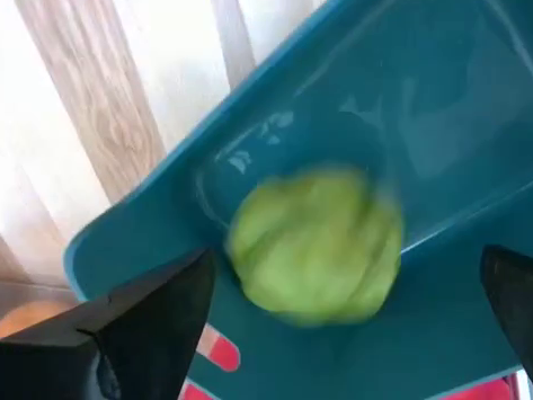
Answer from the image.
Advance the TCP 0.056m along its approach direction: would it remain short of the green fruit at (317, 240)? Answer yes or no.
No

